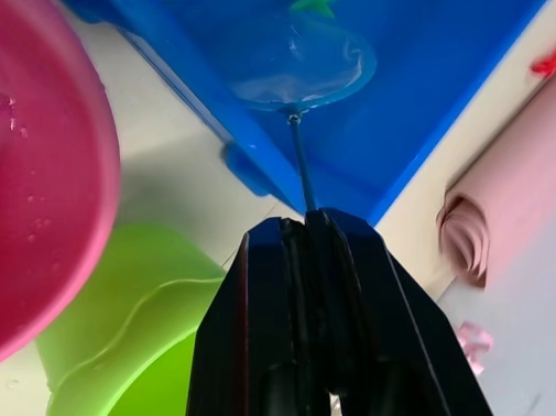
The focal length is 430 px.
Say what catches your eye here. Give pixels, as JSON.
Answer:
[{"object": "net", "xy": [303, 64]}]

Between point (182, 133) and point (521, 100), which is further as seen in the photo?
point (521, 100)

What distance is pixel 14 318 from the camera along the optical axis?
0.357 ft

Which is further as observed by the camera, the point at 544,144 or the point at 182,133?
the point at 544,144

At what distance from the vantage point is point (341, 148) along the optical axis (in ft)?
0.762

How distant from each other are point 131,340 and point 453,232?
0.378 m

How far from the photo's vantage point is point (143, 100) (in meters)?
0.182

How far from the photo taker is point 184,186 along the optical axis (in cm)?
21.6

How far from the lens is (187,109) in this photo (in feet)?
0.649

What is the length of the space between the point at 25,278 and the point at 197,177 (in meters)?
0.111

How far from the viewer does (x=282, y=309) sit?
6.2 cm

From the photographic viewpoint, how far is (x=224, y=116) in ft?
0.465

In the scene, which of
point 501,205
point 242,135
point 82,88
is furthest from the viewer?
point 501,205

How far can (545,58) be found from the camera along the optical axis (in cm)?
42.7

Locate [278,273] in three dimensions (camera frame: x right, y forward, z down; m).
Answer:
(0.000, 0.067, 0.010)

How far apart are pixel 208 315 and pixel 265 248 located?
0.049 feet

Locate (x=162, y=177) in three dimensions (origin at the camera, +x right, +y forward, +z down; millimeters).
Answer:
(-55, 206, -15)

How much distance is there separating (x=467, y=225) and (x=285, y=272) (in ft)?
1.300
